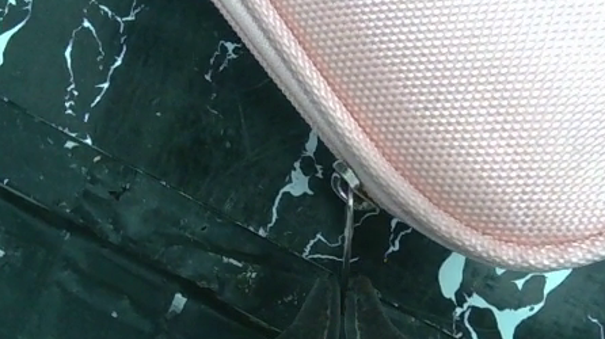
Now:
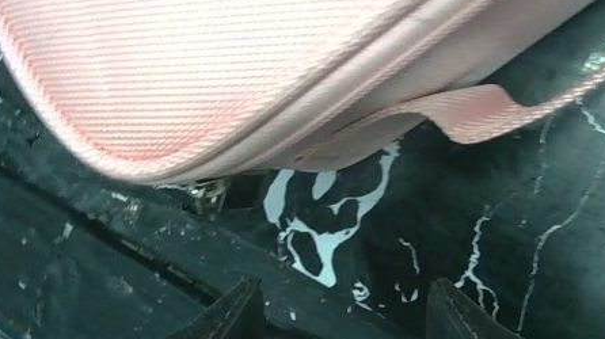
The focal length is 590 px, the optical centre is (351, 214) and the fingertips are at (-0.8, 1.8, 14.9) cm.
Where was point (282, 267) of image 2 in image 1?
out of view
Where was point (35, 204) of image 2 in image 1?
[133, 271]
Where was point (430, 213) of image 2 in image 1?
out of view
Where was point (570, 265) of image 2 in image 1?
out of view
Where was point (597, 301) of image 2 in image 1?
out of view
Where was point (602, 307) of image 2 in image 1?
out of view
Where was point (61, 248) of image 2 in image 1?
[171, 324]
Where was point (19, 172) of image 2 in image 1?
[99, 231]
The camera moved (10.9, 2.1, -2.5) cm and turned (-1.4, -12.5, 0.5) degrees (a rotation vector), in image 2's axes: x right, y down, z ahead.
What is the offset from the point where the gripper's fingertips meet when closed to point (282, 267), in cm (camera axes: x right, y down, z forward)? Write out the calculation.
In image 1: out of view, so can't triangulate
Estimated depth ≈ 22.5 cm
Right of the camera = (x - centre x) × depth / focal length = (282 - 351) × 22.5 / 590 = -2.6 cm
Down from the camera = (y - centre y) × depth / focal length = (267 - 214) × 22.5 / 590 = 2.0 cm
From the fingertips = (right, down, depth) - fingertips = (-2.6, 2.0, 22.5) - (-0.8, 1.8, 14.9) = (-1.8, 0.2, 7.6) cm
Between the fingers? no
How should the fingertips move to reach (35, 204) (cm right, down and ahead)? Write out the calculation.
In image 1: (133, 271)
Lens distortion: small
With the camera's turn undone = (133, 271) rotated by (1.4, 12.5, -0.5) degrees = (271, 255)
Parallax in x = 271 - 35 = 236 px
Pixels from centre = 271 - 351 = -80 px
Depth = (focal length × move right - pixels from centre × move ahead) / parallax = (590 × 10.9 - (-80) × (-2.5)) / 236 = (6431 - 200) / 236 = 6231 / 236 = 26.4 cm
Right of the camera = (x - centre x) × depth / focal length = (35 - 351) × 26.4 / 590 = -14.1 cm
Down from the camera = (y - centre y) × depth / focal length = (204 - 214) × 26.4 / 590 = -0.4 cm
From the fingertips = (right, down, depth) - fingertips = (-14.1, -0.4, 26.4) - (-0.8, 1.8, 14.9) = (-13.3, -2.2, 11.5) cm
Between the fingers? no
